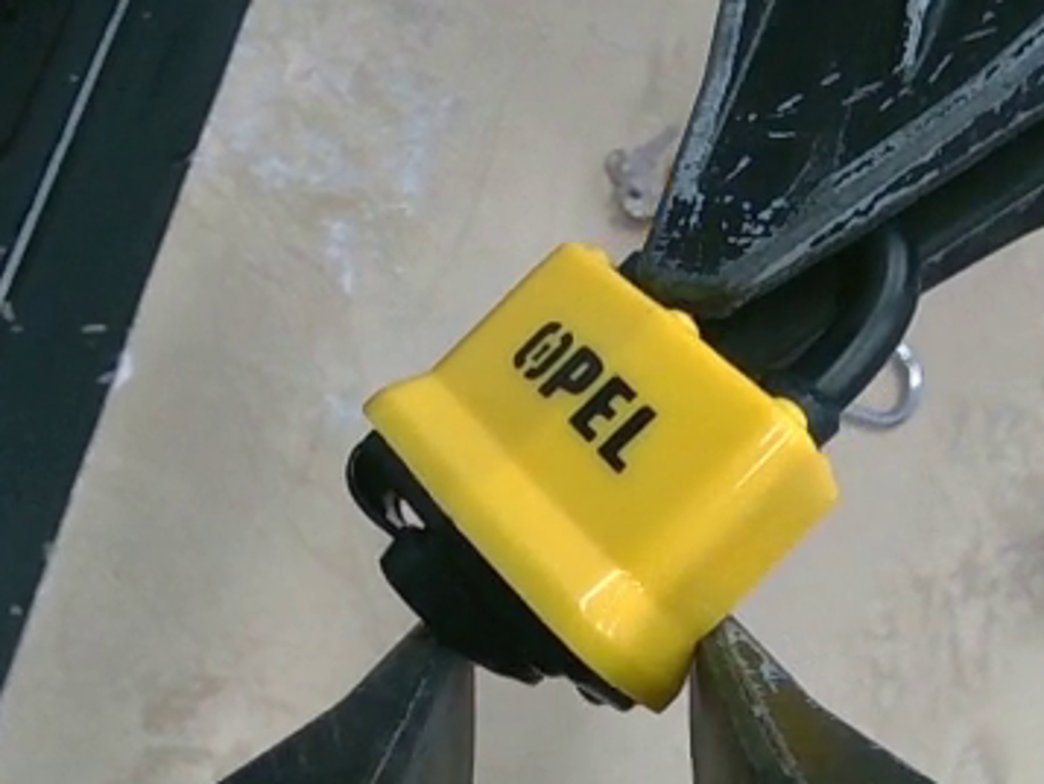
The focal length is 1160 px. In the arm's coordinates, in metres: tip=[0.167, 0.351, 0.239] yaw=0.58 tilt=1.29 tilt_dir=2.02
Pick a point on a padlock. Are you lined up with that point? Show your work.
Padlock: pixel (583, 490)
Going straight down, the gripper lands at: (585, 632)
Error right in the picture ~ -0.015 m
Error up in the picture ~ 0.006 m
Picture right, in the arm's axes = (cos(yaw), sin(yaw)) = (cos(0.58), sin(0.58)) = (0.836, 0.548)
Picture up, in the arm's axes = (-sin(yaw), cos(yaw)) = (-0.548, 0.836)
Move = error right * picture right + error up * picture up = -0.015 * (0.836, 0.548) + 0.006 * (-0.548, 0.836) = (-0.016, -0.003) m
New position = tip + move = (0.167, 0.351) + (-0.016, -0.003) = (0.151, 0.348) m
Distance to move = sqrt((-0.016)**2 + (-0.003)**2) = 0.016 m
Lined up (within 0.02 m)? 0.016 < 0.02, so yes
